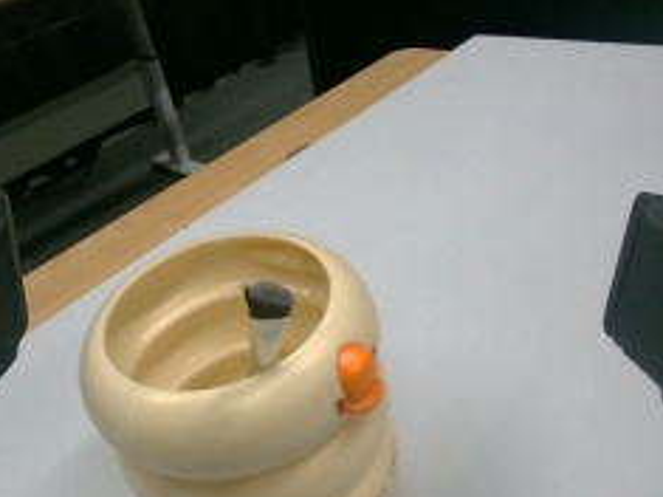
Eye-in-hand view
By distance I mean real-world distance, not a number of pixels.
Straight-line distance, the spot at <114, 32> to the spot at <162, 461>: 182 centimeters.
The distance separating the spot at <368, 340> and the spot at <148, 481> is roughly 9 centimeters.
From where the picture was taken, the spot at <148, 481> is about 20 centimeters away.
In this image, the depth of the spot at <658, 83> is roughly 50 centimeters.
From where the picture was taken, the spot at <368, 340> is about 19 centimeters away.
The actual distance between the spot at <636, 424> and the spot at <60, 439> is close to 26 centimeters.
